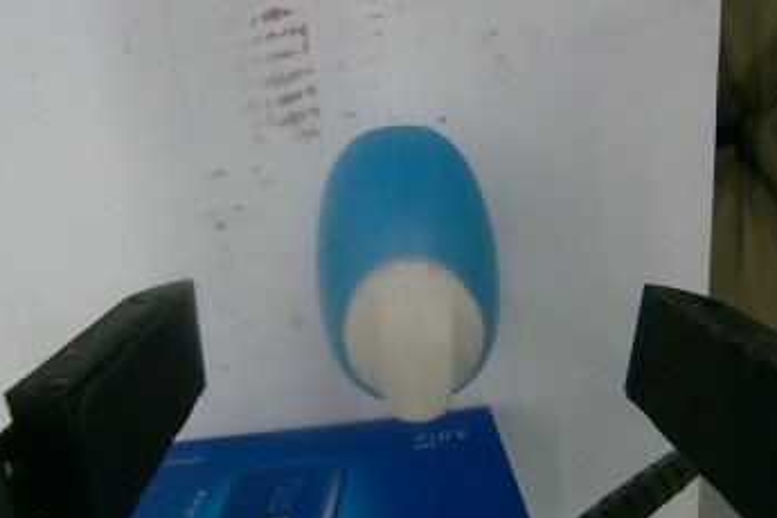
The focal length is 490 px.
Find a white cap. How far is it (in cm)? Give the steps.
Position in the image: (413, 343)
Edges: (363, 281), (463, 382)
Span in pixels = sqrt((463 - 363)^2 + (382 - 281)^2) = 142 px
True span: about 3.3 cm
Distance from the camera = focal length * true span / span in pixels = 490 * 3.3 / 142 = 11.4 cm
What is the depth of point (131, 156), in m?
0.293
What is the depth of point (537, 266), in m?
0.303
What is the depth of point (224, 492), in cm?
27.9
